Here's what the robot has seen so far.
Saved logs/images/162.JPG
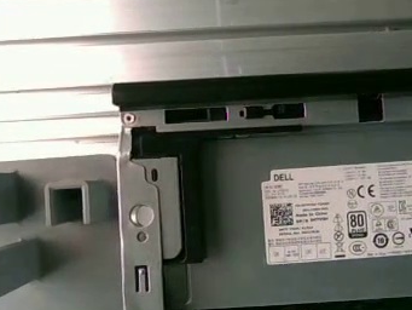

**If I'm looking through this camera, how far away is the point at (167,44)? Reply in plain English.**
About 38.3 centimetres from the camera.

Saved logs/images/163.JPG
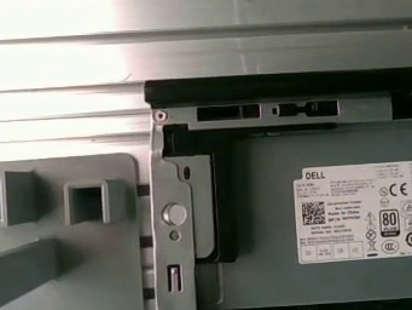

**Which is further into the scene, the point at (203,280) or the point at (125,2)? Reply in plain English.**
The point at (125,2) is the farther one.

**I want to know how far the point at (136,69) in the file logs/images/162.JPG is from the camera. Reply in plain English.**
Around 38.5 centimetres.

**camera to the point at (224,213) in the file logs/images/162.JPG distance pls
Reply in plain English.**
Somewhere near 21.6 centimetres.

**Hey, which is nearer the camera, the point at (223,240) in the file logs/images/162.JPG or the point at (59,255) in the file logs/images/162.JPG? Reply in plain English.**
Pretty sure it's the point at (223,240) in the file logs/images/162.JPG.

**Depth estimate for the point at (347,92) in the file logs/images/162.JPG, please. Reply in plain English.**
I'd estimate 20.1 centimetres.

